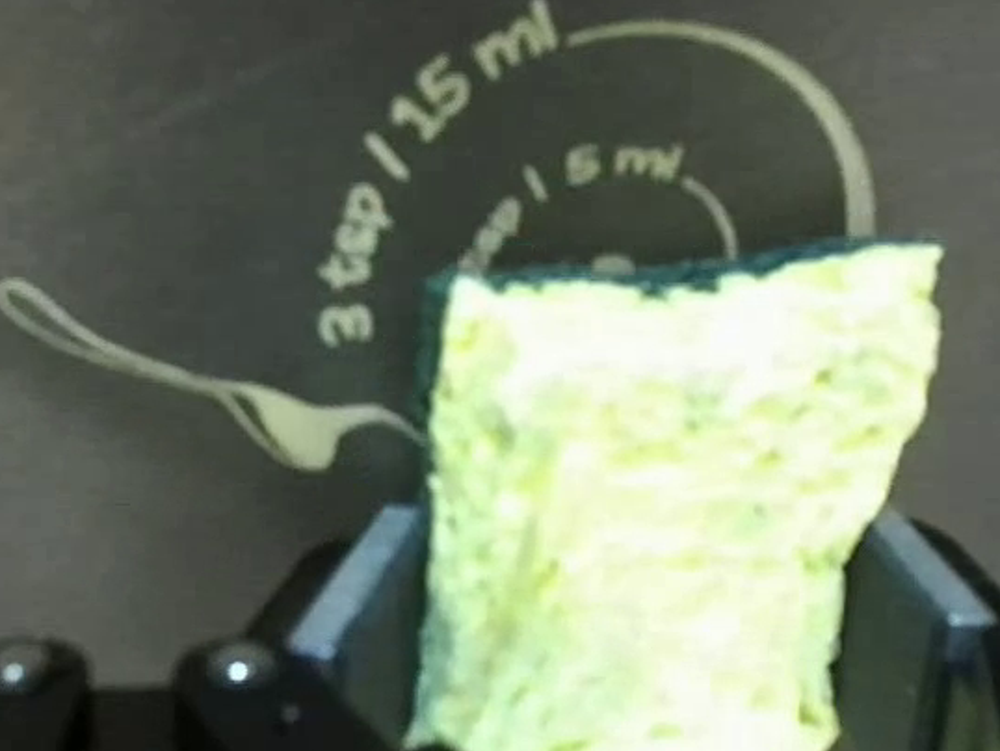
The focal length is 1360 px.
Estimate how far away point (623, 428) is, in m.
0.135
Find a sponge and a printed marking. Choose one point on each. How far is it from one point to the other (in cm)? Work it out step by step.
Sponge: pixel (671, 406), depth ~ 13.5 cm
Printed marking: pixel (645, 30), depth ~ 13.2 cm
Difference across the image ~ 3.7 cm
Depth difference = 13.5 - 13.2 = 0.3 cm
Straight-line distance = sqrt(difference across the image**2 + depth difference**2) = sqrt(3.7**2 + 0.3**2) = 3.7 cm
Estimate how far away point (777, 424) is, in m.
0.138
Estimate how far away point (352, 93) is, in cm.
13.3
